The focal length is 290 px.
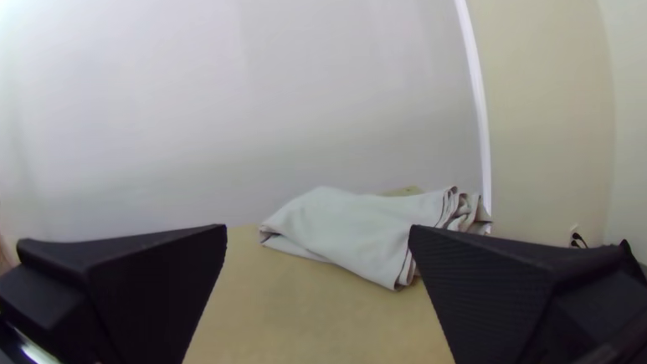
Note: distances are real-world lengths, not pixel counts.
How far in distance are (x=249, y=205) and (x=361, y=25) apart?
48.2cm

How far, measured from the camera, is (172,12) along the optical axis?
19.89 inches

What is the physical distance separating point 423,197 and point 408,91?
0.320m

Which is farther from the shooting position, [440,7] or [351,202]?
[440,7]

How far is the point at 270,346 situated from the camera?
0.798 ft

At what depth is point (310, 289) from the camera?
1.070ft

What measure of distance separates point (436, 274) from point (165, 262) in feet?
0.265

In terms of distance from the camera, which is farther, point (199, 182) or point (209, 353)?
point (199, 182)

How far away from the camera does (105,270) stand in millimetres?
42

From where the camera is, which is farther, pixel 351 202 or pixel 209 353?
pixel 351 202

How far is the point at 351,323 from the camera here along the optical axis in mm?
258

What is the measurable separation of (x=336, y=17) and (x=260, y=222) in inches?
19.61

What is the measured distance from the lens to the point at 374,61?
59.8 cm

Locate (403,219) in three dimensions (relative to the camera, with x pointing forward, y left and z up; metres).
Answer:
(0.371, -0.105, -0.051)

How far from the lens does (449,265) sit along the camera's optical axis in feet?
0.258

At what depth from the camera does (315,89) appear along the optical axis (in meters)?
0.598

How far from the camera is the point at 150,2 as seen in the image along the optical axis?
1.593 ft

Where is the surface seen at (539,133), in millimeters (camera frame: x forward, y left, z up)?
(538, -516, 104)

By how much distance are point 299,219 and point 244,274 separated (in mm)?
116

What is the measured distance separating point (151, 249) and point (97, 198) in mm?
770

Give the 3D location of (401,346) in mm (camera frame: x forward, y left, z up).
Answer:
(215, -67, -144)

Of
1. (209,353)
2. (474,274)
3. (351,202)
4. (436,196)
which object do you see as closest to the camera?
(474,274)

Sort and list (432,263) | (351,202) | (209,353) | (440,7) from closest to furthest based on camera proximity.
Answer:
(432,263) → (209,353) → (351,202) → (440,7)
